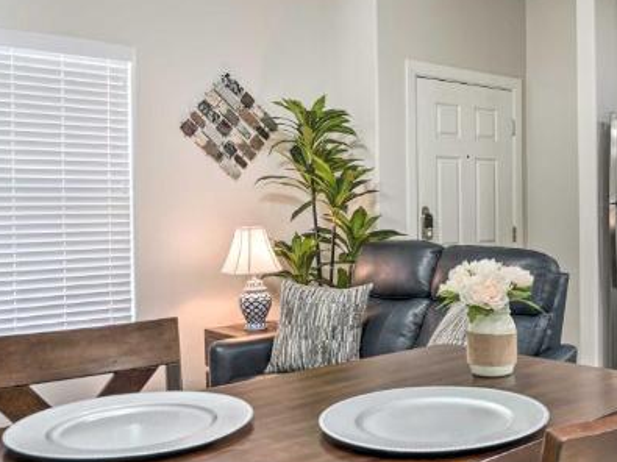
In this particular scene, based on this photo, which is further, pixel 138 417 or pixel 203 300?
pixel 203 300

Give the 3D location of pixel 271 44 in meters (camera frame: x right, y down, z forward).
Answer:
(-0.20, -1.12, 4.78)

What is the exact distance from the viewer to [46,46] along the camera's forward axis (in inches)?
159

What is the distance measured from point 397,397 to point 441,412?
0.12m

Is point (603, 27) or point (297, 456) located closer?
point (297, 456)

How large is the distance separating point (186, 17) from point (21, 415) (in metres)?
3.15

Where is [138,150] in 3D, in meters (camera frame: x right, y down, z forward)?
(-0.86, -0.43, 4.33)

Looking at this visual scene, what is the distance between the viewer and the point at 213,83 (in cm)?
458

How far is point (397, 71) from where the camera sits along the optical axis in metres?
4.74

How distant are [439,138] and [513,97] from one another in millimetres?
877

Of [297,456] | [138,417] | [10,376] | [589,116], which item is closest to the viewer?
[297,456]

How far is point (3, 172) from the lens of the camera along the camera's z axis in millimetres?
3988

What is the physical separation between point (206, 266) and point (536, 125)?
2.60 meters

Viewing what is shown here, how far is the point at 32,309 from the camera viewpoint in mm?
4063

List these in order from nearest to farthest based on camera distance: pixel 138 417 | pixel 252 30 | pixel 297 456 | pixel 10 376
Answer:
pixel 297 456, pixel 138 417, pixel 10 376, pixel 252 30

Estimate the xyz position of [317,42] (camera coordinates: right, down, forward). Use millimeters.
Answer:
(79, -1186, 4954)

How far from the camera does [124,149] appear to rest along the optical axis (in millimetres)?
4297

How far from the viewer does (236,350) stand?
3582mm

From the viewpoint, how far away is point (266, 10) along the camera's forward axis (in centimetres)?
477

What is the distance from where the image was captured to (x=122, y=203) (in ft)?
14.1

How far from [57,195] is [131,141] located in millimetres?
468

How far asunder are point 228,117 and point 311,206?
70 centimetres

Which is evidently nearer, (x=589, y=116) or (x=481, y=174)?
(x=589, y=116)
